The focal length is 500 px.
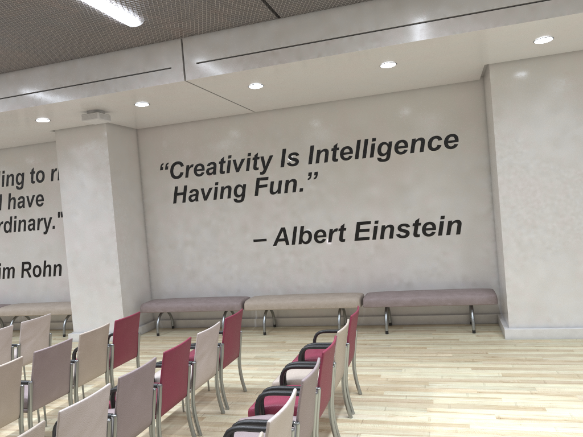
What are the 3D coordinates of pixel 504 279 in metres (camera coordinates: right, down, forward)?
(2.79, 0.80, 6.62)

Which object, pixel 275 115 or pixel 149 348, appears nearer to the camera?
pixel 149 348

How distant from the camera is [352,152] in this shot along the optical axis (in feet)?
25.6

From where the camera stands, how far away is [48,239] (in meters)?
9.52

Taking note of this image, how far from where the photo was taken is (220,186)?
27.8 feet

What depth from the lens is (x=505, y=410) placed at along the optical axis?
14.3ft

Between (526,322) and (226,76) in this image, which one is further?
(526,322)

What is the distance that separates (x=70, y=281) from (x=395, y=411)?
19.8 feet

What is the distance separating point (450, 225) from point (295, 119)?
2.90 metres

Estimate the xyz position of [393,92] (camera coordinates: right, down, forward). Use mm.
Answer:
(1529, -1905, 7597)

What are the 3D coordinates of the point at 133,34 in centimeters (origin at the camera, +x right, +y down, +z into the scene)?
(-179, -208, 571)

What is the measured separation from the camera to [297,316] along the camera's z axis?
8.18 metres

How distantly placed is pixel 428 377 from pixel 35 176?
7.97 m

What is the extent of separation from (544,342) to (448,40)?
12.4 ft

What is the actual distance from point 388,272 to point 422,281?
1.71ft

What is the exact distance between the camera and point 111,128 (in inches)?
322

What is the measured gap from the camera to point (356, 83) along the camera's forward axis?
22.3 ft

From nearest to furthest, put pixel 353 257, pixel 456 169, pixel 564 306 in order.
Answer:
pixel 564 306
pixel 456 169
pixel 353 257

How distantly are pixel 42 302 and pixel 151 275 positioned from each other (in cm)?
217

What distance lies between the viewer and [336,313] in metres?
7.99

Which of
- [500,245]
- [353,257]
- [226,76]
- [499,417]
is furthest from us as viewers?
[353,257]

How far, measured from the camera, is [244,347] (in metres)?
7.11
